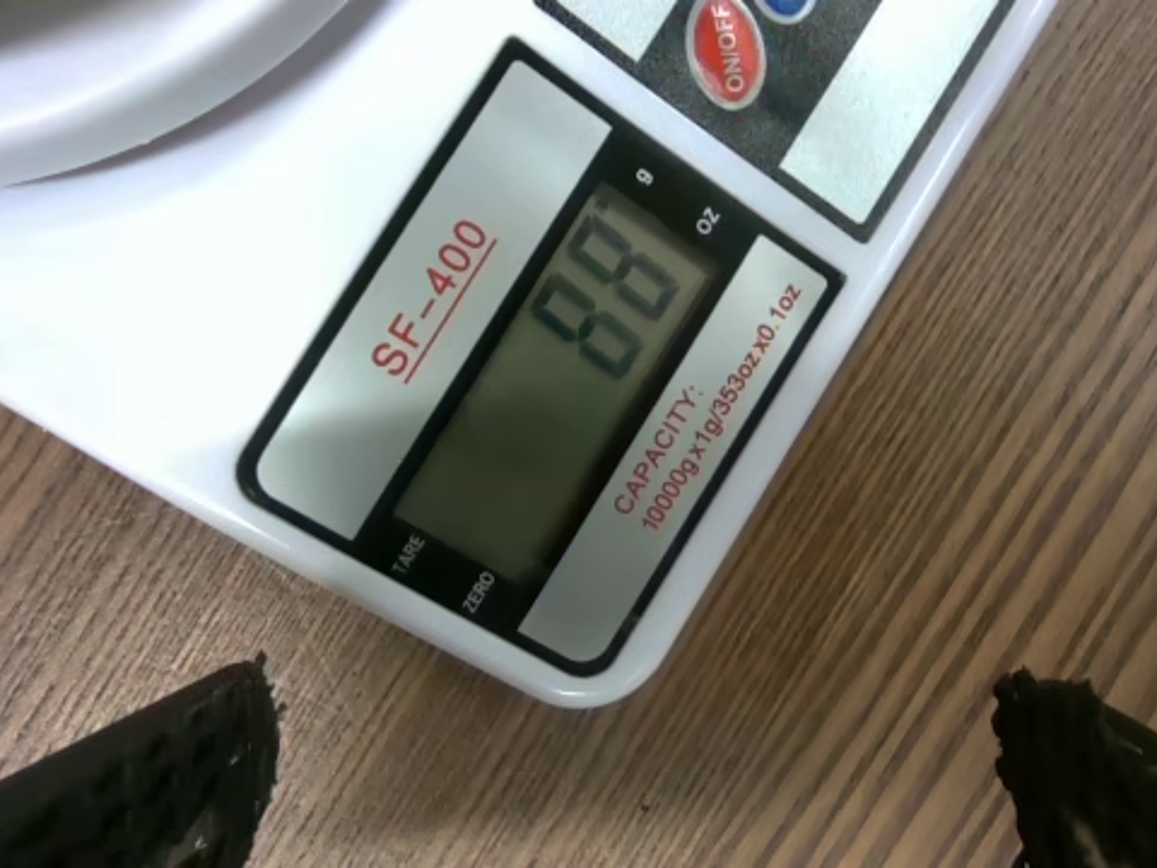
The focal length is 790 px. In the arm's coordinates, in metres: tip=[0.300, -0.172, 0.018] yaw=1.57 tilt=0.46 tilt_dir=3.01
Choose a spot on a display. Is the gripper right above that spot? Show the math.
Display: at (497, 495)
Spot straight below the gripper: (645, 677)
Gap right in the picture ≈ -0.020 m
Gap up in the picture ≈ 0.026 m
Picture right, in the arm's axes = (cos(yaw), sin(yaw)) = (cos(1.57), sin(1.57)) = (0.001, 1.000)
Picture up, in the arm's axes = (-sin(yaw), cos(yaw)) = (-1.000, 0.001)
Move = gap right · picture right + gap up · picture up = -0.020 · (0.001, 1.000) + 0.026 · (-1.000, 0.001) = (-0.026, -0.020) m
New position = tip + move = (0.300, -0.172) + (-0.026, -0.020) = (0.274, -0.192) m
Length of the move = √((-0.026)² + (-0.020)²) = 0.033 m
Lined up (within 0.02 m)? 0.033 ≥ 0.02, so no
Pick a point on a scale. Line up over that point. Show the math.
Scale: at (444, 314)
Spot straight below the gripper: (645, 677)
Gap right in the picture ≈ -0.027 m
Gap up in the picture ≈ 0.049 m
Picture right, in the arm's axes = (cos(yaw), sin(yaw)) = (cos(1.57), sin(1.57)) = (0.001, 1.000)
Picture up, in the arm's axes = (-sin(yaw), cos(yaw)) = (-1.000, 0.001)
Move = gap right · picture right + gap up · picture up = -0.027 · (0.001, 1.000) + 0.049 · (-1.000, 0.001) = (-0.049, -0.027) m
New position = tip + move = (0.300, -0.172) + (-0.049, -0.027) = (0.251, -0.199) m
Length of the move = √((-0.049)² + (-0.027)²) = 0.056 m
Lined up before moving (within 0.02 m)? 0.056 ≥ 0.02, so no
